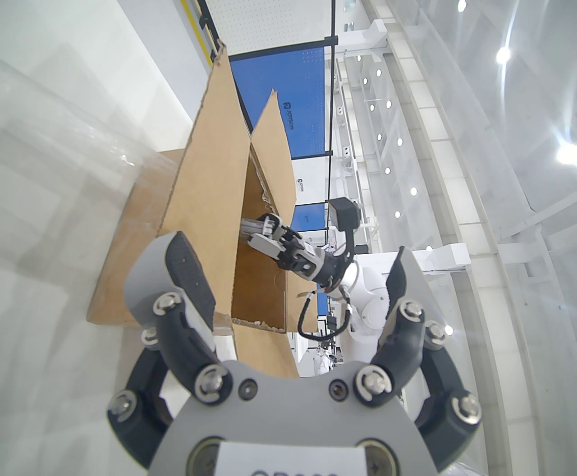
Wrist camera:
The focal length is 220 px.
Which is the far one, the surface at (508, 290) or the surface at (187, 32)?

surface at (508, 290)

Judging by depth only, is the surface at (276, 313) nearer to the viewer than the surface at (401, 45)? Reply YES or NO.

YES

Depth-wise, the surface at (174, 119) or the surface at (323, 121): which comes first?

surface at (174, 119)

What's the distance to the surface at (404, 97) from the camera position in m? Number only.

7.20

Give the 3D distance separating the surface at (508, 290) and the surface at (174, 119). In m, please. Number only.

7.05

